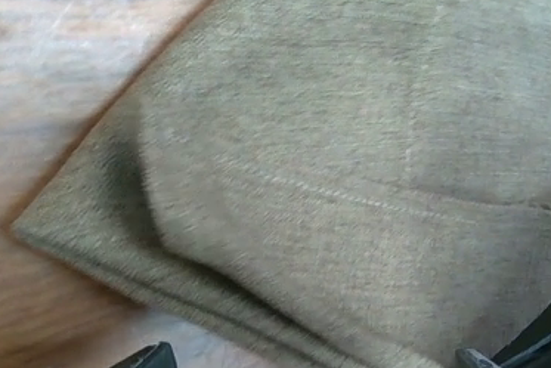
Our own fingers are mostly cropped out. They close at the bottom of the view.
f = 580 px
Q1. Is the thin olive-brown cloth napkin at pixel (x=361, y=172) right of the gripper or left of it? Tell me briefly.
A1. The answer is right.

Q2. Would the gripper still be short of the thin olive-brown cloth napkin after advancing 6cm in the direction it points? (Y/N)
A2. Y

